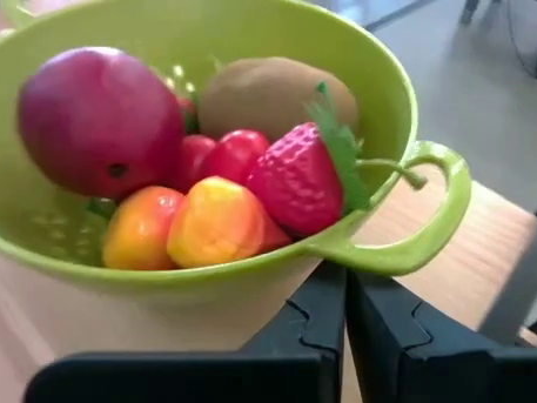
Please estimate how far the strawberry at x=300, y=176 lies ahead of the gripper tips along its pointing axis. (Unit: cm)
About 1.9cm, forward only.
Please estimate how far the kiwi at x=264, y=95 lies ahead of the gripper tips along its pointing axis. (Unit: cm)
About 7.0cm, forward only.
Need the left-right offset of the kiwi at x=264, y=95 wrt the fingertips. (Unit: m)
Should be 0.031m to the left.
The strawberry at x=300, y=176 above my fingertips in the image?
Yes.
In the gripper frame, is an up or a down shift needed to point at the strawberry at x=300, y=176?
You'd move up.
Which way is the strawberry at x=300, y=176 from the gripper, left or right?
Looks like left.
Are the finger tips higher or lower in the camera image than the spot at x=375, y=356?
The finger tips are higher in the camera image.
